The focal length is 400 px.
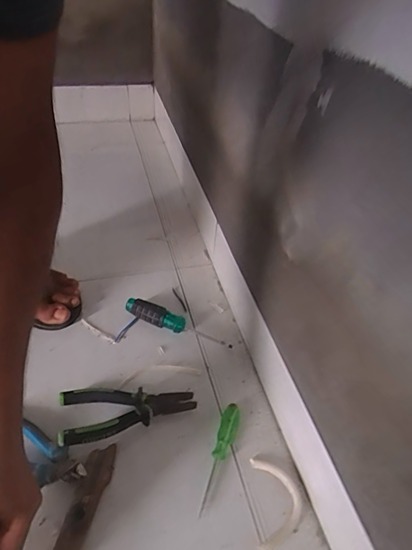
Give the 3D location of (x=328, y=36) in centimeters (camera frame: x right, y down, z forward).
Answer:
(10.5, -20.3, 34.4)

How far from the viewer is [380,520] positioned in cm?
35.6

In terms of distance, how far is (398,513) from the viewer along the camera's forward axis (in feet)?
1.084

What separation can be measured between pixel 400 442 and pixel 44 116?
14.05 inches

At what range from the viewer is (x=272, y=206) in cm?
49.0

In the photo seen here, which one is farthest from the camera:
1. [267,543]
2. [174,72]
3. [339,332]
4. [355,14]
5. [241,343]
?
[174,72]

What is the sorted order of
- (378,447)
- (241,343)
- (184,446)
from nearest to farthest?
(378,447)
(184,446)
(241,343)

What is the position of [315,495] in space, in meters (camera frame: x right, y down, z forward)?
(0.133, 0.266, 0.489)

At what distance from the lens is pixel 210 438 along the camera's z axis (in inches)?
20.93

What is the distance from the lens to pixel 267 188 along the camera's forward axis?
497 millimetres

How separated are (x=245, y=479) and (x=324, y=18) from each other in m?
0.499

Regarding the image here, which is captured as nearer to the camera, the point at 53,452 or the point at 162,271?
the point at 53,452

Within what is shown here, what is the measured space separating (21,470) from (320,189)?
36.7cm

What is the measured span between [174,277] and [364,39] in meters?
0.515

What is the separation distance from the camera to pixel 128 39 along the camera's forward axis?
110.5cm

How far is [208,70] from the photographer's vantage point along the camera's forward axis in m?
0.680

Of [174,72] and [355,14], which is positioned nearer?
[355,14]

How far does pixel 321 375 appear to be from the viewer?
0.421 meters

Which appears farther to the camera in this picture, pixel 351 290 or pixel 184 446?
pixel 184 446

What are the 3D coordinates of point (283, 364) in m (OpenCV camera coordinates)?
(0.100, 0.115, 0.521)

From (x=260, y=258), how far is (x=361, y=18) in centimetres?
30.2

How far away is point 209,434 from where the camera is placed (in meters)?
0.536

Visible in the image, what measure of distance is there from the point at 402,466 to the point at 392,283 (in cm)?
14.6
